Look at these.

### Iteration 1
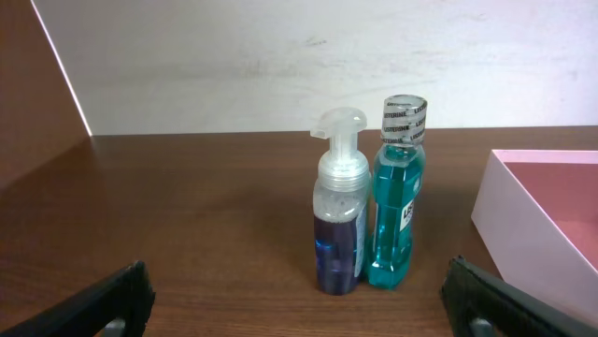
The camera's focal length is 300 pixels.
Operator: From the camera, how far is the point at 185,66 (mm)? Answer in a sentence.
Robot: The camera sees the point at 185,66 at a depth of 595 mm.

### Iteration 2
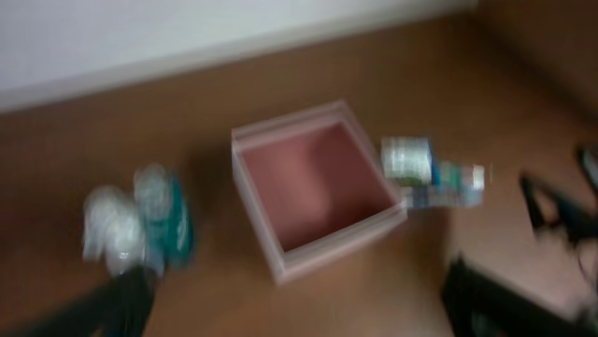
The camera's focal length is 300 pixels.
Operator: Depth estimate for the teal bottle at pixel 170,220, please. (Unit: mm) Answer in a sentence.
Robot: The teal bottle at pixel 170,220 lies at roughly 342 mm from the camera.
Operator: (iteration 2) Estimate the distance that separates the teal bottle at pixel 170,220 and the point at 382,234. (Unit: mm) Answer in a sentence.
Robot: The direct distance between the teal bottle at pixel 170,220 and the point at 382,234 works out to 327 mm.
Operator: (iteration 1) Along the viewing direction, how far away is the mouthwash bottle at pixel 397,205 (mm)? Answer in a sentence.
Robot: The distance from the camera to the mouthwash bottle at pixel 397,205 comes out to 241 mm.
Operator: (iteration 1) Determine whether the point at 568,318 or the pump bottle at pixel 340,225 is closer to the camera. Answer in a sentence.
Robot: The point at 568,318 and the pump bottle at pixel 340,225 differ in depth, and the closer of them is the point at 568,318.
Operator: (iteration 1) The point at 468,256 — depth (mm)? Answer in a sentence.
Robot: The point at 468,256 lies at roughly 314 mm from the camera.
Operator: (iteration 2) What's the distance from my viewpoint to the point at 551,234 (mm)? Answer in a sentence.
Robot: The point at 551,234 has a depth from the camera of 368 mm.
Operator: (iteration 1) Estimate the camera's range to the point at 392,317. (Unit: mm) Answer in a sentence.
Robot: As far as I can tell, the point at 392,317 is 262 mm from the camera.
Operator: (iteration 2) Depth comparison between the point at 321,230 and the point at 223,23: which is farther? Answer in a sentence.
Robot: Between the point at 321,230 and the point at 223,23, the one lying at greater depth is the point at 223,23.
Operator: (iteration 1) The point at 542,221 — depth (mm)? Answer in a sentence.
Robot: Relative to the camera, the point at 542,221 sits at a depth of 231 mm.
